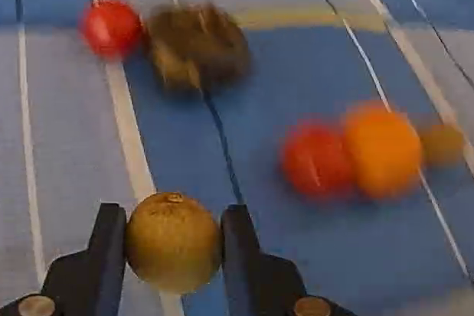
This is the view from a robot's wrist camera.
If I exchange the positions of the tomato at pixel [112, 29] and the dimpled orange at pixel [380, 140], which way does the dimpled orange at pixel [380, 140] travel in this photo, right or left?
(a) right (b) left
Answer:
b
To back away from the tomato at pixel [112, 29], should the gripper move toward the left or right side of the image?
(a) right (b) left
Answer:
a
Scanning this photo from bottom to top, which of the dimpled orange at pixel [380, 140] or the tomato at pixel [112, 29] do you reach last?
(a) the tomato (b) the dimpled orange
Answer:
a
